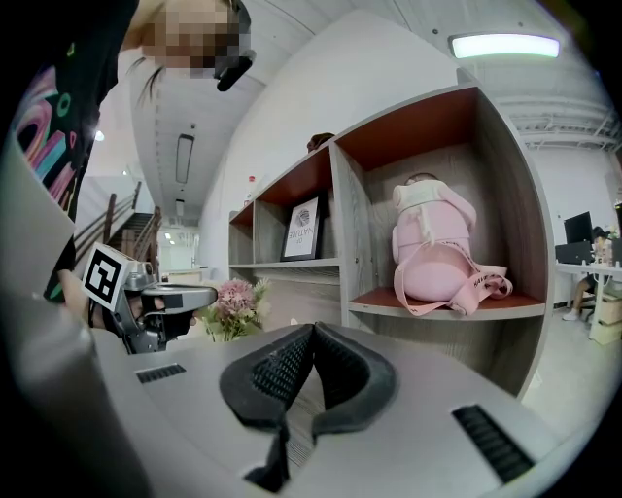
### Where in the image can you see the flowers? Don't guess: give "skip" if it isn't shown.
x=229, y=302

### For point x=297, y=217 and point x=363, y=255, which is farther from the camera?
Point x=297, y=217.

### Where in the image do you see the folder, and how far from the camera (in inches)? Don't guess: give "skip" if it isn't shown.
skip

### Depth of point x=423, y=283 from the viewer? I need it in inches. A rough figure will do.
6 inches.

